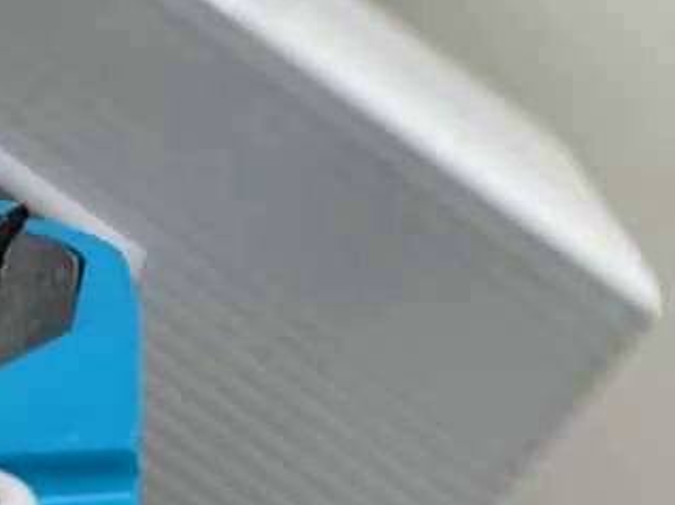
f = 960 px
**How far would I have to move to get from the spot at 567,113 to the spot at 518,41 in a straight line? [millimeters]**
They're about 48 millimeters apart.

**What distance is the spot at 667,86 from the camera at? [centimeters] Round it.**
Roughly 48 centimeters from the viewpoint.

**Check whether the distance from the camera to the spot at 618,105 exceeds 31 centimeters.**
Yes

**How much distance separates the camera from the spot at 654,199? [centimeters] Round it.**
It's about 49 centimeters away.

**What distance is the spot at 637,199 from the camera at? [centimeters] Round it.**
It's roughly 49 centimeters from the lens.

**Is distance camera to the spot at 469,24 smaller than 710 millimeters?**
Yes

